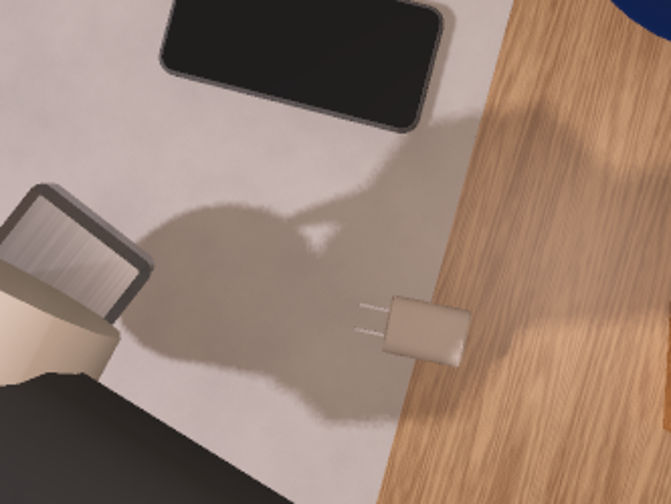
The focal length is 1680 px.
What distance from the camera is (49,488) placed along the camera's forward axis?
18.43 inches

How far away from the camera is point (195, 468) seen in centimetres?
47.1

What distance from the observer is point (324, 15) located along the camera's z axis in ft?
2.86

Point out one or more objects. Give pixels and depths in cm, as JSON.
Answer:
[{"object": "phone", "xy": [302, 41], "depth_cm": 87.2}, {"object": "charger", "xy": [423, 330], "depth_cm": 84.4}]

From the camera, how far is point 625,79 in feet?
2.85
